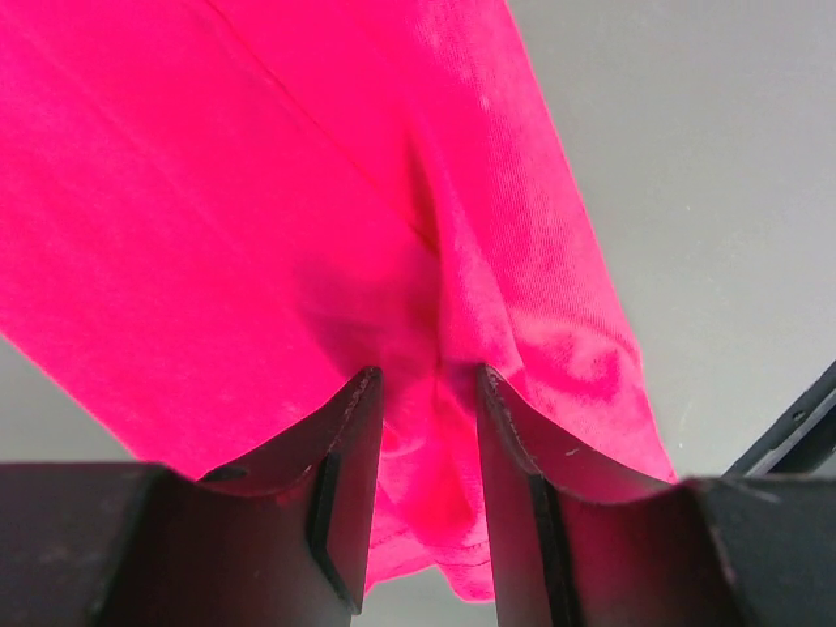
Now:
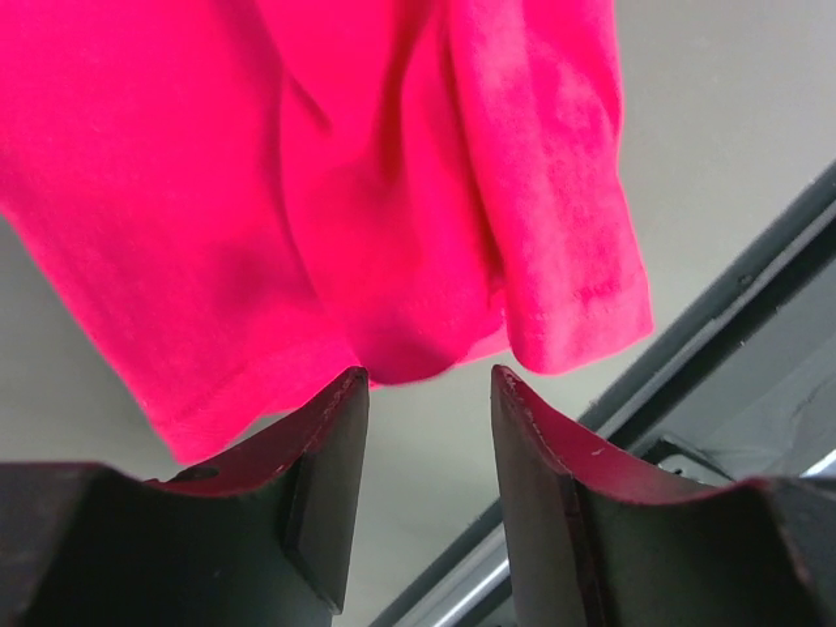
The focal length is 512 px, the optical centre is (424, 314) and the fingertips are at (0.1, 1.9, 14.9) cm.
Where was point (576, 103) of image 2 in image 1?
[594, 359]
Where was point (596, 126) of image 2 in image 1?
[616, 371]
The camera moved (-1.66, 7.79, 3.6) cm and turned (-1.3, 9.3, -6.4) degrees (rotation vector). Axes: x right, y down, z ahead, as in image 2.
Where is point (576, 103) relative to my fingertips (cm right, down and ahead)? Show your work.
Same point in image 1: (594, 359)
Lens distortion: small
With the camera's turn undone = (594, 359) rotated by (1.3, -9.3, 6.4) degrees = (501, 359)
Shift in y = 359 - 103 = 256 px
Pixels from centre = 359 - 314 = 45 px
Depth = (focal length · move down - pixels from centre · move ahead) / shift = (512 · 7.79 - 45 · 3.6) / 256 = (3988.48 - 162) / 256 = 3826.48 / 256 = 14.9 cm
Right of the camera = (x - centre x) · depth / focal length = (576 - 424) · 14.9 / 512 = 4.4 cm
Down from the camera = (y - centre y) · depth / focal length = (103 - 314) · 14.9 / 512 = -6.1 cm
From the fingertips = (right, down, depth) - fingertips = (4.4, -6.1, 14.9) - (0.1, 1.9, 14.9) = (4.3, -8.0, 0.0) cm
Is that point where the fingertips would close? no
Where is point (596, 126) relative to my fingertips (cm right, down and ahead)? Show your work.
Same point in image 1: (616, 371)
Lens distortion: small
With the camera's turn undone = (616, 371) rotated by (1.3, -9.3, 6.4) degrees = (519, 373)
Shift in y = 373 - 126 = 247 px
Pixels from centre = 373 - 314 = 59 px
Depth = (focal length · move down - pixels from centre · move ahead) / shift = (512 · 7.79 - 59 · 3.6) / 247 = (3988.48 - 212.4) / 247 = 3776.08 / 247 = 15.3 cm
Right of the camera = (x - centre x) · depth / focal length = (596 - 424) · 15.3 / 512 = 5.1 cm
Down from the camera = (y - centre y) · depth / focal length = (126 - 314) · 15.3 / 512 = -5.6 cm
From the fingertips = (right, down, depth) - fingertips = (5.1, -5.6, 15.3) - (0.1, 1.9, 14.9) = (5.0, -7.5, 0.4) cm
Is that point where the fingertips would close? no
